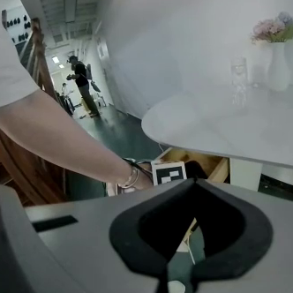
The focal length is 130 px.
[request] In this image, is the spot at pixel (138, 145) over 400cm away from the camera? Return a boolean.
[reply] False
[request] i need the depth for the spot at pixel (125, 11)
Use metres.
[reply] 1.208m.
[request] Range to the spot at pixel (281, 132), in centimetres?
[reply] 18.7cm.
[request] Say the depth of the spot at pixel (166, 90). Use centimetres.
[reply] 127.5cm.
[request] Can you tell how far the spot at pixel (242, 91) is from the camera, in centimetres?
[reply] 41.8cm.
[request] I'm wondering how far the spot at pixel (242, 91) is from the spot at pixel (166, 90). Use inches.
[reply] 37.3in.
